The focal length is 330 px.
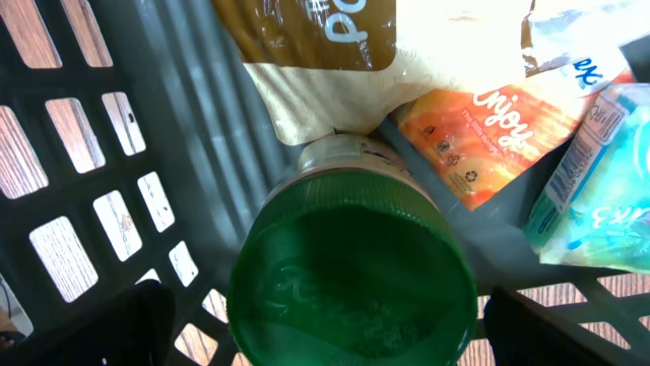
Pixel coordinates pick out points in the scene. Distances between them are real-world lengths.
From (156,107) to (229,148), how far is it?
36 mm

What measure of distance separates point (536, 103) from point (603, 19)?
3.0 centimetres

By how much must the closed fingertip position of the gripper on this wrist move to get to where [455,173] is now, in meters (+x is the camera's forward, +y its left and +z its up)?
(0.037, -0.053, 0.038)

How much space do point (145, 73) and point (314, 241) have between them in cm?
11.8

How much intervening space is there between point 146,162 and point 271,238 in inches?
3.62

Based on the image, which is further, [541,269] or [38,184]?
[541,269]

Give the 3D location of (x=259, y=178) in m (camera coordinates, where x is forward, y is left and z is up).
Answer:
(0.164, 0.033, 0.003)

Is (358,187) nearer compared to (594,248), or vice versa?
(358,187)

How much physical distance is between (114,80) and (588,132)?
184 mm

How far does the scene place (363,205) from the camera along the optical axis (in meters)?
0.08

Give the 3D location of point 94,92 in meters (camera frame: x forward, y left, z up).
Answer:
(0.122, 0.087, 0.034)

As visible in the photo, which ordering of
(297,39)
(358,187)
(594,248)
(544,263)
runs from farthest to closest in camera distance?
(544,263)
(594,248)
(297,39)
(358,187)

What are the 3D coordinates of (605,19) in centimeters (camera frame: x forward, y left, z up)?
(10.5, -9.0, 5.3)

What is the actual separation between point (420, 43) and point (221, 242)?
0.13 meters

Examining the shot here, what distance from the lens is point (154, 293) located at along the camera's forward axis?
91 mm

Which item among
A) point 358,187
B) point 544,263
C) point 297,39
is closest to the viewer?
point 358,187

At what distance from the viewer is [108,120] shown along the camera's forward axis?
0.13 meters

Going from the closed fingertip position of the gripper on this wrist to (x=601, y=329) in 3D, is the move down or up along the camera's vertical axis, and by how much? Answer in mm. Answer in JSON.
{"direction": "down", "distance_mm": 24}

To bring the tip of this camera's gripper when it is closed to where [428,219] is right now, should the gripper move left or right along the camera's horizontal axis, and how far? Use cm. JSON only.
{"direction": "right", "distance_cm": 2.6}

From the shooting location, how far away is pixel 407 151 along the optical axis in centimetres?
15.2

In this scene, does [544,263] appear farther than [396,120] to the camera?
Yes

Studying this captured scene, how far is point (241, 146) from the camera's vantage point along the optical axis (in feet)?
0.52

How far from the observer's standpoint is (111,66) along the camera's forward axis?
0.13 m

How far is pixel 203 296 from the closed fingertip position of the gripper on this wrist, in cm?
8.9

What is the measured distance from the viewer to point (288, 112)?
0.15 metres

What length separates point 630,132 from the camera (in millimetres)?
106

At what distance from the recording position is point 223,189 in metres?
0.17
